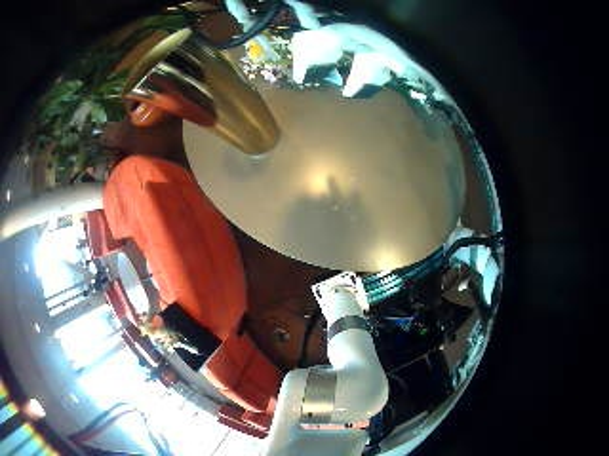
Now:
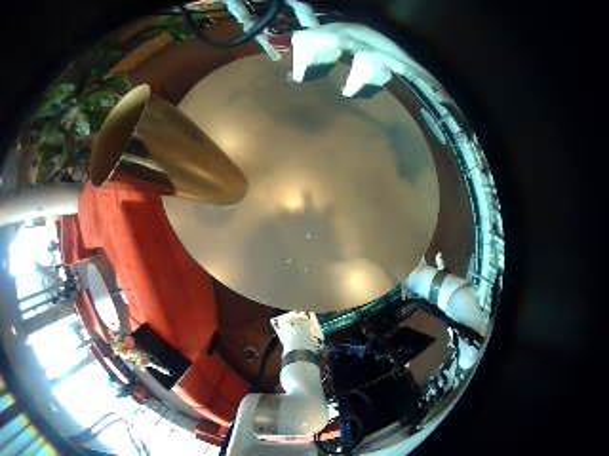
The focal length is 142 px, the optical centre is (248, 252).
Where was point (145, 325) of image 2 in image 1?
[174, 304]
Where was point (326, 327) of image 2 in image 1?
[369, 298]
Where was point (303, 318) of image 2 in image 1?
[348, 284]
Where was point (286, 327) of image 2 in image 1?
[330, 295]
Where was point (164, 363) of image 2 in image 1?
[193, 343]
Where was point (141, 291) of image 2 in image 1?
[171, 269]
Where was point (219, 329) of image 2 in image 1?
[249, 310]
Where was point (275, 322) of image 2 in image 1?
[316, 289]
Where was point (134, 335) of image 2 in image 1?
[162, 314]
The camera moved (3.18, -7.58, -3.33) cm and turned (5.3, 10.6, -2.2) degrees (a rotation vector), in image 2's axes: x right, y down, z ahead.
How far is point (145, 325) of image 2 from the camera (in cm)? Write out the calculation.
In image 1: (174, 304)
Lens distortion: too large to triangulate
Estimated depth: about 68.2 cm
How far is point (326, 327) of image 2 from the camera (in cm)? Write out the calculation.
In image 1: (369, 298)
Lens distortion: too large to triangulate
Estimated depth: about 39.6 cm
